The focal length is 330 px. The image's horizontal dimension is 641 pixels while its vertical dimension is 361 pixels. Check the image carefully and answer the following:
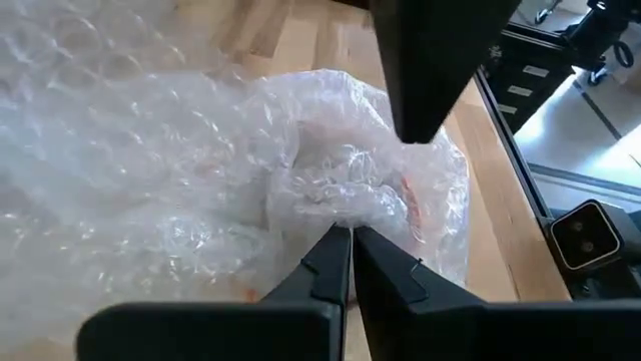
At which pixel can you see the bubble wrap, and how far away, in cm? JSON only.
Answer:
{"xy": [339, 205], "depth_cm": 11.6}

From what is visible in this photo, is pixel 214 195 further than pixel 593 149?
No

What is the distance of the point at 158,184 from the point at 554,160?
204.5 centimetres

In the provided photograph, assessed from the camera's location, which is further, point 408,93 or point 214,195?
point 214,195

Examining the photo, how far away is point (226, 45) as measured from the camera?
370 millimetres

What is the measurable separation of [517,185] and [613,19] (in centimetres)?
42.2

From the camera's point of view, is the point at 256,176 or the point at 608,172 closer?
the point at 256,176

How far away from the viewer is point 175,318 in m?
0.03

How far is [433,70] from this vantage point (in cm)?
9.1

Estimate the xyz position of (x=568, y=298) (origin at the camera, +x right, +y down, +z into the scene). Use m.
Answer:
(0.189, 0.088, 0.247)

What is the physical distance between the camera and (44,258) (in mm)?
166

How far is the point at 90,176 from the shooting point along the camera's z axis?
0.19m

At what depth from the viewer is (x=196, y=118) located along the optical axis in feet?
0.76

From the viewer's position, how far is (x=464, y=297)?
0.199 ft

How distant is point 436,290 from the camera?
0.06 m

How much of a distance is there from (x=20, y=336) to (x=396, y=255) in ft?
0.61

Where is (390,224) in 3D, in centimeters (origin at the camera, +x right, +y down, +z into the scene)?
(2.3, 1.4, 11.3)

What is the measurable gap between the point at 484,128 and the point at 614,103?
280.1 centimetres
